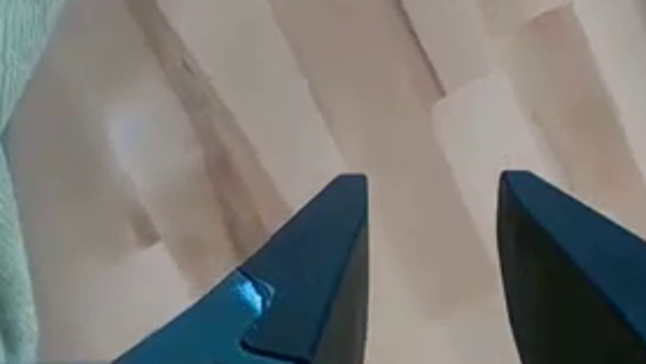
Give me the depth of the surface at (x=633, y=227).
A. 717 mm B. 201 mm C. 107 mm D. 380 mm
D

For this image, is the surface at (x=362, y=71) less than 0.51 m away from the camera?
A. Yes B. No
A

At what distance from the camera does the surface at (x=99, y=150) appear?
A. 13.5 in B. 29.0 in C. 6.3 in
A

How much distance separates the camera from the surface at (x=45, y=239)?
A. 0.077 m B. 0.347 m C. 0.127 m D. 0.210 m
B

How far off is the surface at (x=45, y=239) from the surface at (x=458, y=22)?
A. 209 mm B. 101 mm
A

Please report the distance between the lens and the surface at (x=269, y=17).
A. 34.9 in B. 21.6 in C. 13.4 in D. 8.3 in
C

